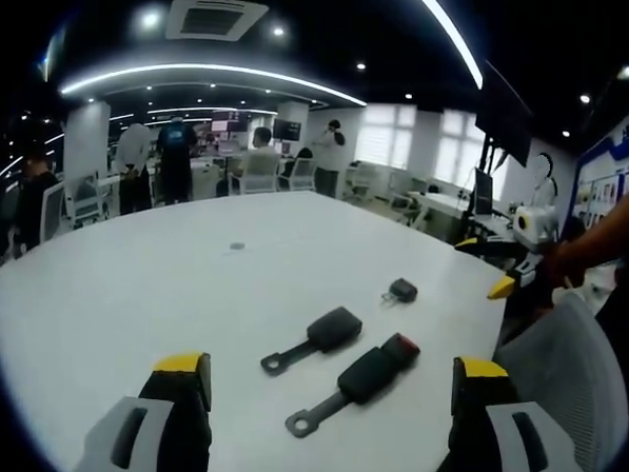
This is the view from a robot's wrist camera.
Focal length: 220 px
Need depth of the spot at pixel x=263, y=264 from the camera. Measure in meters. 0.50
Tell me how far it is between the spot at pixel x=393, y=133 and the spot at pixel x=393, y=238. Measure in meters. 4.86
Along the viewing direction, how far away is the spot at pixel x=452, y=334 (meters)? 0.32
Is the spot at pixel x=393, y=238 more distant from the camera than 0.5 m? yep
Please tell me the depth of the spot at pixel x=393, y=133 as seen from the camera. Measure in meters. 4.65
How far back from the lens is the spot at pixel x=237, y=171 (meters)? 2.58
